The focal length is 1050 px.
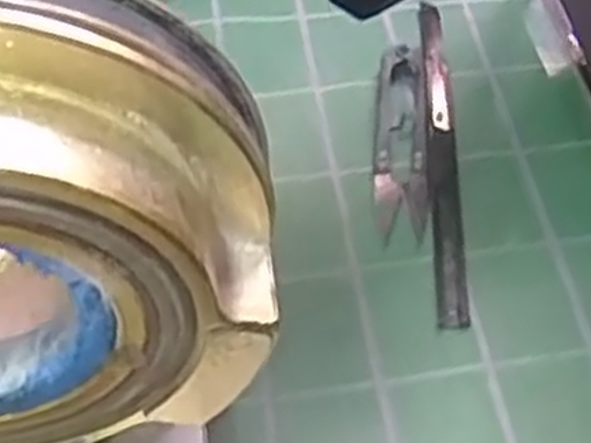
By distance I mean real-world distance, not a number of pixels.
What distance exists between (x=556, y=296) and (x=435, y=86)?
0.111 m

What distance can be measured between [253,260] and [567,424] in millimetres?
170

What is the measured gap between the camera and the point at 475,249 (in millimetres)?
393

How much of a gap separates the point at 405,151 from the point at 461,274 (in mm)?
62

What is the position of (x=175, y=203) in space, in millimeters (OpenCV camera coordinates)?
(-21, -3, 192)

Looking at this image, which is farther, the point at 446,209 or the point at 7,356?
the point at 446,209

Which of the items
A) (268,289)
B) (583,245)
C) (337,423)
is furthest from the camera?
(583,245)

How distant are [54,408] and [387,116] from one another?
0.794 ft

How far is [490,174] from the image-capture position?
0.414m

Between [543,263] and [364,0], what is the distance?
0.393ft

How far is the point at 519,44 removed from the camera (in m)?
0.463

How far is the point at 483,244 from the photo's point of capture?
394mm

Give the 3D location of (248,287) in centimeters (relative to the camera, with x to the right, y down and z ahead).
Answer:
(-0.9, 1.3, 21.7)

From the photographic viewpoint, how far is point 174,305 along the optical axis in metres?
0.203

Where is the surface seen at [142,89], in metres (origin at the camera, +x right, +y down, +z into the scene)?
(-0.027, -0.023, 0.186)

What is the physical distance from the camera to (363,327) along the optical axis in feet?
1.227

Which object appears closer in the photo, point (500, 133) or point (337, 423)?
point (337, 423)

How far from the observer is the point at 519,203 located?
0.405m

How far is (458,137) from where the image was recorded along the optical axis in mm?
427

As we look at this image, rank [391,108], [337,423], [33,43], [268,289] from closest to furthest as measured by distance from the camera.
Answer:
1. [33,43]
2. [268,289]
3. [337,423]
4. [391,108]

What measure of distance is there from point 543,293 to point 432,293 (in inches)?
1.60

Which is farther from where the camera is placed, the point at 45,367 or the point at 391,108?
the point at 391,108

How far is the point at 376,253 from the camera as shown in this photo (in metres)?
0.394
